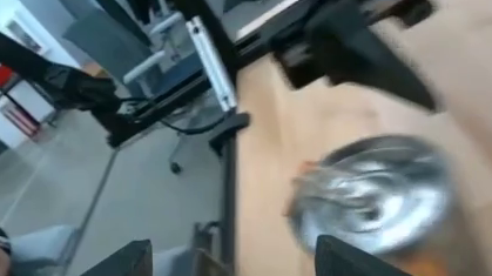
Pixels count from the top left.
Q1. What's the distance from the claw tips to the tin at pixel (375, 209)? No need to be exact.
A1. 3 inches.

